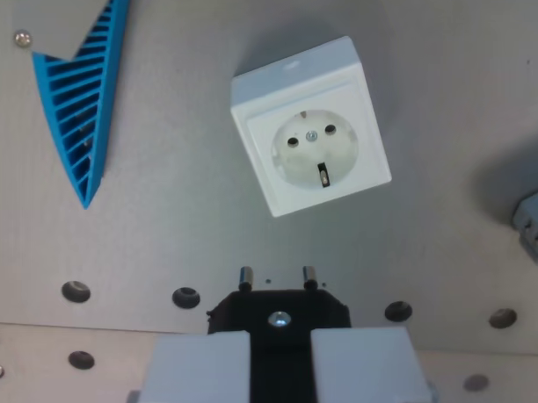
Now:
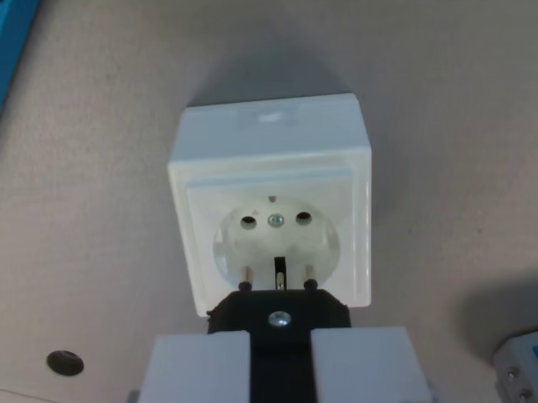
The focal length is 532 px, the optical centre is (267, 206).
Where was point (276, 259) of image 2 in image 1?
[318, 165]
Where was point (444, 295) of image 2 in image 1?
[458, 177]
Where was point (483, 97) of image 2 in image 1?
[441, 15]
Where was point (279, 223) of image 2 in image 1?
[314, 138]
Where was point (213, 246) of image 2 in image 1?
[272, 159]
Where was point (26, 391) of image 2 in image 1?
[163, 327]
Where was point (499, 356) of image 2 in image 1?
[517, 218]
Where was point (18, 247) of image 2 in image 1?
[138, 211]
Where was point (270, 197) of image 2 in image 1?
[302, 114]
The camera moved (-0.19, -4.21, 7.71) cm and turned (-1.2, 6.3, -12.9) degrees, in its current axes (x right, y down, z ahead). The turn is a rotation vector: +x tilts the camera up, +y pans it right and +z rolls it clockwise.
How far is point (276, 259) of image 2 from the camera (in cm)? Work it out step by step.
Match in image 1: (318, 165)
Lens distortion: small
Corrected for the turn = (318, 165) rotated by (1.2, -6.3, 12.9) degrees = (269, 160)
Disparity in y = 160 - 259 = -99 px
Pixels from centre = 160 - 206 = -46 px
Depth = (focal length × move down - pixels from centre × move ahead) / disparity = (532 × (-4.21) - (-46) × 7.71) / (-99) = (-2239.72 - (-354.66)) / (-99) = -1885.06 / (-99) = 19.0 cm
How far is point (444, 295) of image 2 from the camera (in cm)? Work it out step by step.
Match in image 1: (458, 177)
Lens distortion: small
Corrected for the turn = (458, 177) rotated by (1.2, -6.3, 12.9) degrees = (398, 203)
Disparity in y = 203 - 295 = -92 px
Pixels from centre = 203 - 206 = -3 px
Depth = (focal length × move down - pixels from centre × move ahead) / disparity = (532 × (-4.21) - (-3) × 7.71) / (-92) = (-2239.72 - (-23.13)) / (-92) = -2216.59 / (-92) = 24.1 cm
